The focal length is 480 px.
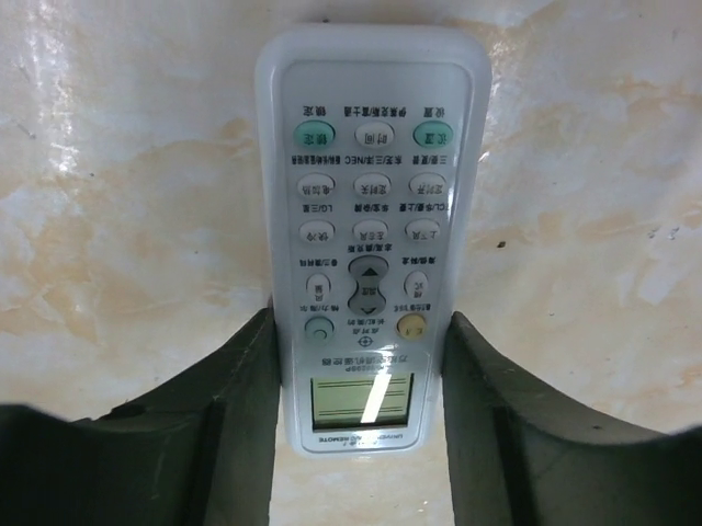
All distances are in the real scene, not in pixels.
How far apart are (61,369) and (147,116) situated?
9.5cm

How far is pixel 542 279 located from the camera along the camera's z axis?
152mm

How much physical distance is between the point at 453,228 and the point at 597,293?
73 millimetres

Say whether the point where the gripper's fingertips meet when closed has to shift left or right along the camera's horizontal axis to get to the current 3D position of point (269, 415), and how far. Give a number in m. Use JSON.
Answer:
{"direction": "left", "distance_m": 0.023}

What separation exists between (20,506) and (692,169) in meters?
0.17

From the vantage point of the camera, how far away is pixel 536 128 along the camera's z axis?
12.4 cm

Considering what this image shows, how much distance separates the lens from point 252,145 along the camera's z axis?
121 mm

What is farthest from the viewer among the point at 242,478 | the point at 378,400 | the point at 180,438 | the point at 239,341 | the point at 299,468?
the point at 299,468

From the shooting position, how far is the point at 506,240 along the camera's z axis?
0.468 ft

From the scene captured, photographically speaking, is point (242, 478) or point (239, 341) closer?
point (242, 478)

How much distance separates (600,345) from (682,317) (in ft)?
0.10

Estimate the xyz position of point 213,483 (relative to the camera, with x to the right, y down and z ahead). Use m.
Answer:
(-0.020, 0.033, 0.070)

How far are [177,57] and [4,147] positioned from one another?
0.05m

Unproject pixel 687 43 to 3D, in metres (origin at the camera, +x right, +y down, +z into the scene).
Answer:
(0.084, -0.055, 0.115)

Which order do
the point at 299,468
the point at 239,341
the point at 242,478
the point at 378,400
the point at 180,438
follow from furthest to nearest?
the point at 299,468, the point at 378,400, the point at 239,341, the point at 242,478, the point at 180,438

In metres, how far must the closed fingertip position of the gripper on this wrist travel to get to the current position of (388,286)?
0.03

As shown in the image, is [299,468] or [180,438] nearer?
[180,438]

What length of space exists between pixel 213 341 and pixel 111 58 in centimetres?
8.7

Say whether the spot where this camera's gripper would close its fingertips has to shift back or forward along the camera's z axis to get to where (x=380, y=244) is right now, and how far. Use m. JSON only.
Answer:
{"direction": "back", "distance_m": 0.034}

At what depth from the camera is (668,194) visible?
0.453 feet

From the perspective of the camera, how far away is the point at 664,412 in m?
0.20

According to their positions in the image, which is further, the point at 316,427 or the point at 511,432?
the point at 316,427

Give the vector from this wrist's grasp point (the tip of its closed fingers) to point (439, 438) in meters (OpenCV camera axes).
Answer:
(0.033, 0.053, 0.043)

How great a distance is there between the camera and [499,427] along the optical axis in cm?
7.4

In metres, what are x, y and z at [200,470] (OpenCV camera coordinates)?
(-0.021, 0.029, 0.066)

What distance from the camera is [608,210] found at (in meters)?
0.14

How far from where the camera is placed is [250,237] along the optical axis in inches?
5.35
